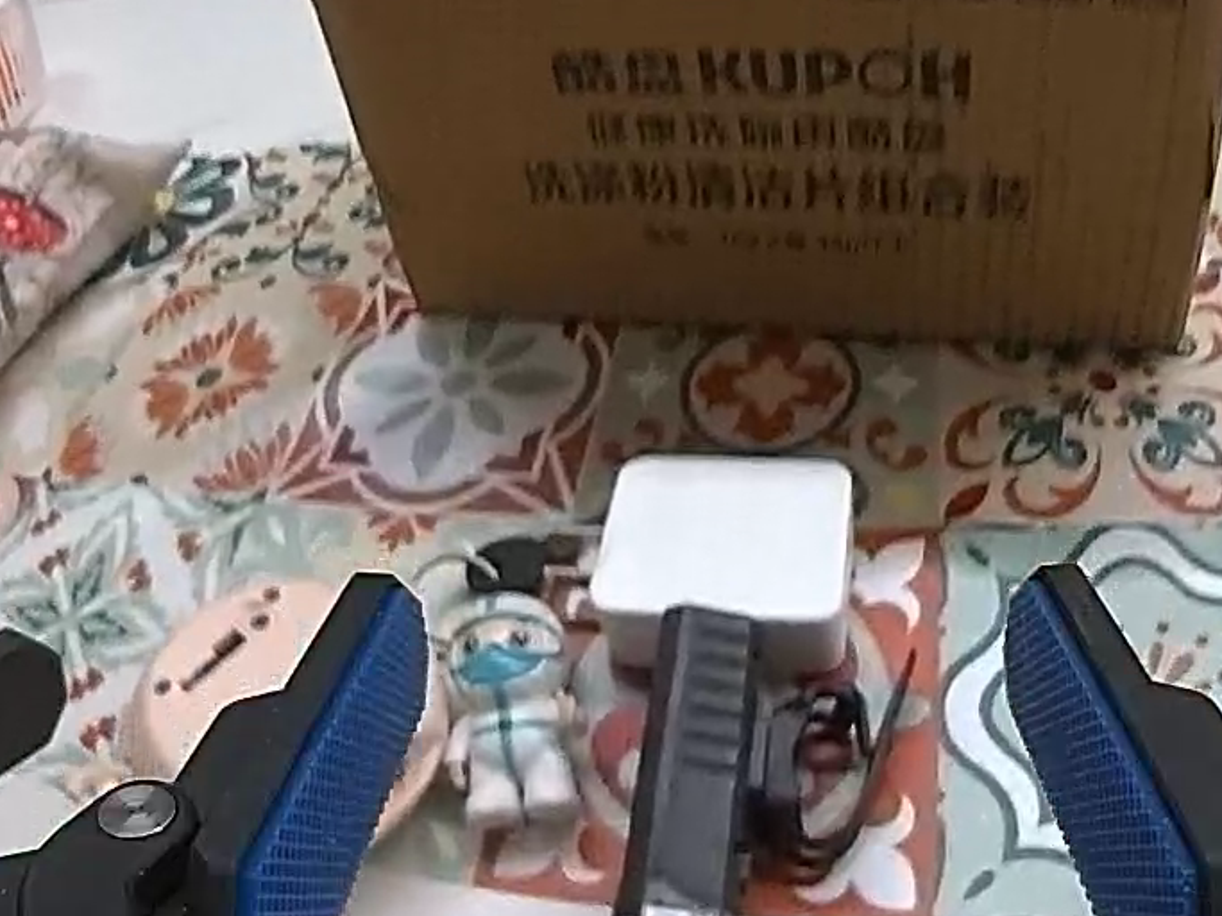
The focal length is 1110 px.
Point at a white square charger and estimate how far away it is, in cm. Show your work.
Position in the image: (730, 555)
Edge pixels: (593, 551), (850, 565)
Apparent span = √((850 − 593)² + (565 − 551)²) = 257 px
Real span ≈ 5.5 cm
Depth = focal length × real span / apparent span = 1110 × 5.5 / 257 = 23.8 cm
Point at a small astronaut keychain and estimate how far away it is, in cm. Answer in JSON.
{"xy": [510, 702], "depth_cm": 21.0}
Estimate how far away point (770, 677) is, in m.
0.221
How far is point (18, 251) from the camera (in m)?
0.344
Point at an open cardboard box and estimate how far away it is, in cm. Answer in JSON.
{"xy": [782, 77], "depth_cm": 25.5}
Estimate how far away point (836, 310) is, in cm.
30.2
